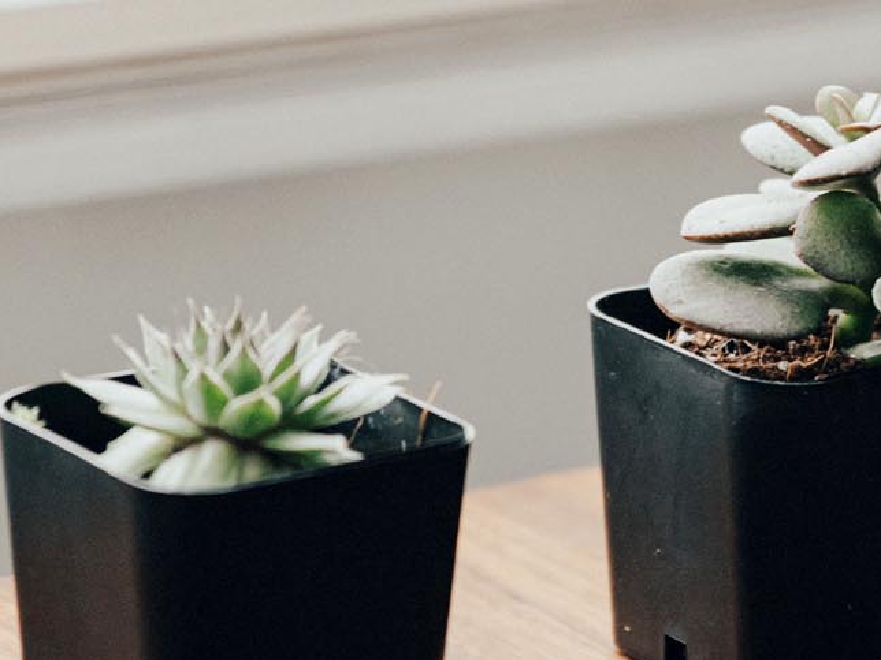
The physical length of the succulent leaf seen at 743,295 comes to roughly 0.029 m.
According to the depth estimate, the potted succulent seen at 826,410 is 0.672 m from the camera.
